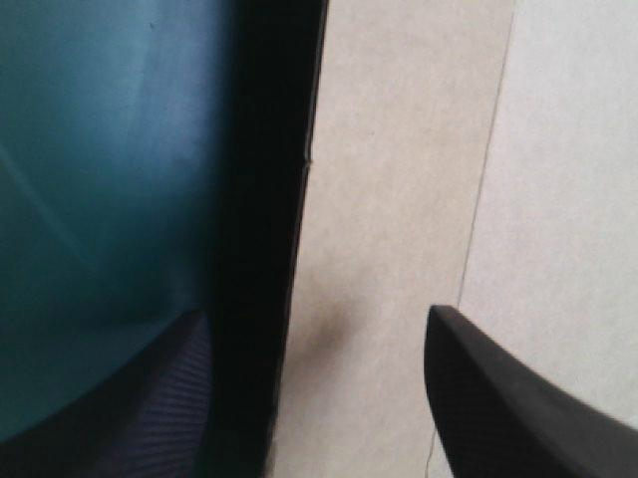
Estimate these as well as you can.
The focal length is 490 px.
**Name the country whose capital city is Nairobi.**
Kenya

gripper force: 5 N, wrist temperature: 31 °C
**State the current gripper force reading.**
5 N

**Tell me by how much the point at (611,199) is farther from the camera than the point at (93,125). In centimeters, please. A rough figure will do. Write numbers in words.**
twelve centimetres

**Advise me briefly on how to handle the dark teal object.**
Grip it gently by its edge so its smooth surface doesn't get scratched.

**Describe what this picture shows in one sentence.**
A close-up from a gripper camera shows a dark teal, slightly shiny object with a black edge next to a plain beige surface, with two dark gripper fingers at the bottom.

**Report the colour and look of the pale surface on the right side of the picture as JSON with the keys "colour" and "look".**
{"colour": "beige", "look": "plain, finely speckled"}

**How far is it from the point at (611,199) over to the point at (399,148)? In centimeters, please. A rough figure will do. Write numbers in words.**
sixteen centimetres

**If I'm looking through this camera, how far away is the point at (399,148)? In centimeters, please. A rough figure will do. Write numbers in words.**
fourteen centimetres

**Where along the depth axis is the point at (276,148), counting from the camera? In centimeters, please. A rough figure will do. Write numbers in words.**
fifteen centimetres

